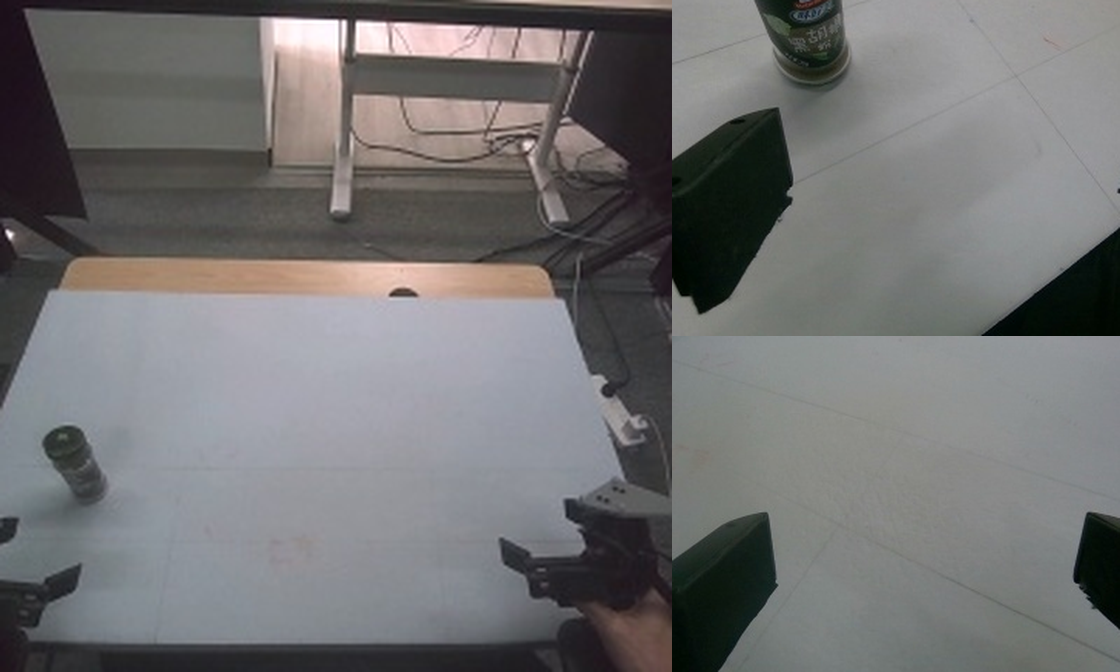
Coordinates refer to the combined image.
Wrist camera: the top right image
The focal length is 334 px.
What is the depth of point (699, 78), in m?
0.18
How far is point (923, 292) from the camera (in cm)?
15.5
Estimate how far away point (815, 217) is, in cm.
16.0
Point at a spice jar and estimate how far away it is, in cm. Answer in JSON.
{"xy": [801, 30], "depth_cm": 14.6}
